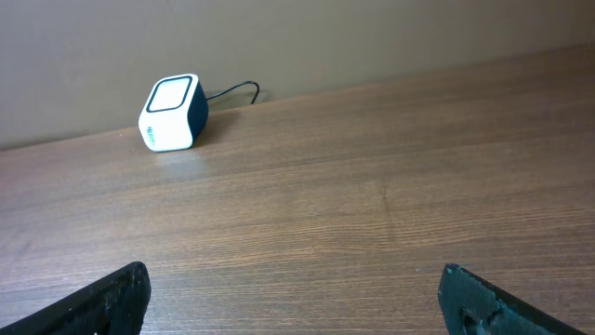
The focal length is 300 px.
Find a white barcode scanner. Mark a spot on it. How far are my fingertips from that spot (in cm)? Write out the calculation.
Where the fingertips would meet: at (294, 277), depth ~ 9.5 cm
White barcode scanner: at (174, 114), depth ~ 47.5 cm
Ahead = object depth - fingertip depth = 47.5 - 9.5 = 38.0 cm
Right of the fingertips ~ -19.0 cm
Down from the fingertips ~ -11.6 cm
Total distance = sqrt(ahead**2 + right**2 + down**2) = sqrt(38.0**2 + (-19.0)**2 + (-11.6)**2) = 44.0 cm
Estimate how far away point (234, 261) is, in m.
0.291
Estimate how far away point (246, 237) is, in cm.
31.3
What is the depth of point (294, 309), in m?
0.240
